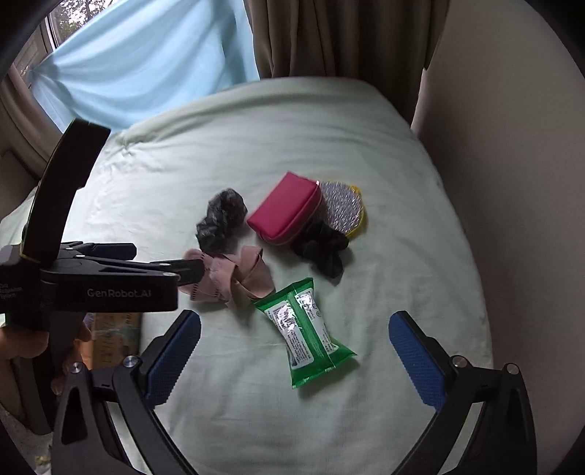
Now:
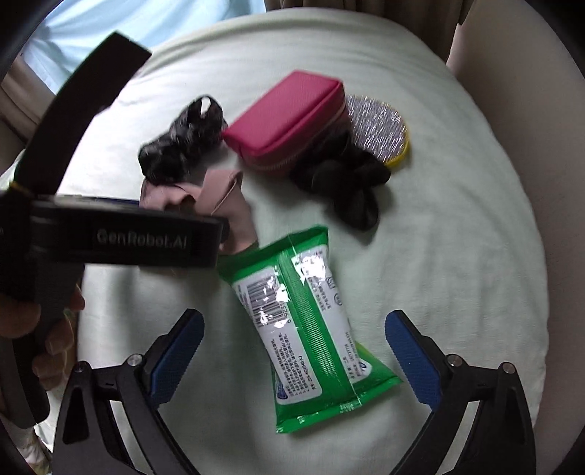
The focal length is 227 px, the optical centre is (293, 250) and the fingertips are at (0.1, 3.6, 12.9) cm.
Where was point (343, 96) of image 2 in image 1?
[320, 193]
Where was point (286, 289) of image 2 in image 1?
[293, 310]
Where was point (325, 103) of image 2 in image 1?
[309, 202]
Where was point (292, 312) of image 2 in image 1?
[297, 321]
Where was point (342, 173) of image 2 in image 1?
[319, 247]
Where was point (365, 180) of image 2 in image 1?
[333, 249]
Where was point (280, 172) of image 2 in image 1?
[284, 246]
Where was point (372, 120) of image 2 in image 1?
[340, 203]
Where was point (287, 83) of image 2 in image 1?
[284, 183]
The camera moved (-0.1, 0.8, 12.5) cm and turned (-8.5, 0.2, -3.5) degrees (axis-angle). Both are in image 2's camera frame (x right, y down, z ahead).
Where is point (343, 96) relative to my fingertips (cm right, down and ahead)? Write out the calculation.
In image 1: (320, 193)
Lens distortion: too large to triangulate
Depth by eye ~ 14.1 cm
Right of the camera ~ 3.8 cm
Down from the camera ~ -11.9 cm
From the fingertips = (right, down, depth) - fingertips = (3.8, -11.9, 14.1) - (0.1, 3.6, 12.9) = (3.7, -15.5, 1.2) cm
Is that point where the fingertips would close? no
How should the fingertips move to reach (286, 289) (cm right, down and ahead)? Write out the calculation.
In image 1: (293, 310)
Lens distortion: too large to triangulate
Depth by eye ~ 12.1 cm
Right of the camera = (x - centre x) * depth / focal length = (286 - 293) * 12.1 / 227 = -0.4 cm
Down from the camera = (y - centre y) * depth / focal length = (289 - 250) * 12.1 / 227 = 2.1 cm
From the fingertips = (right, down, depth) - fingertips = (-0.4, 2.1, 12.1) - (0.1, 3.6, 12.9) = (-0.5, -1.5, -0.8) cm
Is that point where the fingertips would close? maybe
